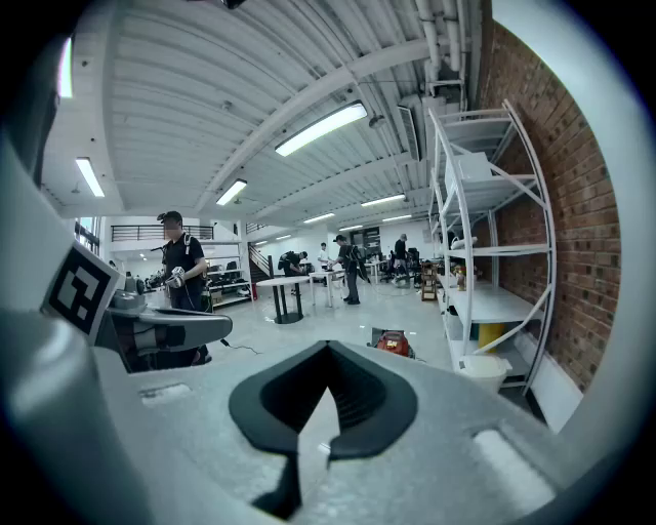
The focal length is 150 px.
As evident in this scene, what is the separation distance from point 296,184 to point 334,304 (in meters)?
2.903

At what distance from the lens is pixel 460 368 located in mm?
777

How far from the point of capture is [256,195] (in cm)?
352.0

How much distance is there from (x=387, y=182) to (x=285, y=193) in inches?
104.79

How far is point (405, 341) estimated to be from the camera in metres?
0.962

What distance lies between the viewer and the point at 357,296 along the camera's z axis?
332.6 centimetres

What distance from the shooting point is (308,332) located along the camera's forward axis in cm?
214.0

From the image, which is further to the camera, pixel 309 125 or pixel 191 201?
pixel 191 201

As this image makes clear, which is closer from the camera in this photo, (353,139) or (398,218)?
(353,139)

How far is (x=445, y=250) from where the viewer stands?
1.478m

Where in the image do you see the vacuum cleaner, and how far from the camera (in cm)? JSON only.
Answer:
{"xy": [392, 341], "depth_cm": 96.4}

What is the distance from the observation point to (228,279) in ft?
12.999

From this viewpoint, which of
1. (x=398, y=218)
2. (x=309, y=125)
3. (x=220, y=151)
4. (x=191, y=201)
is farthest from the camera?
(x=398, y=218)

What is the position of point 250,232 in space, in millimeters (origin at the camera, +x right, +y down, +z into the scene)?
(-2916, -1201, 5259)

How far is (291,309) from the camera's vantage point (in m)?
3.278

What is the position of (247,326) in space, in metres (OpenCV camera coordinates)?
(-1.452, 1.083, 2.435)

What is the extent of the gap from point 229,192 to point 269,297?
10.424ft

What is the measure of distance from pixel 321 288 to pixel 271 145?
4340mm
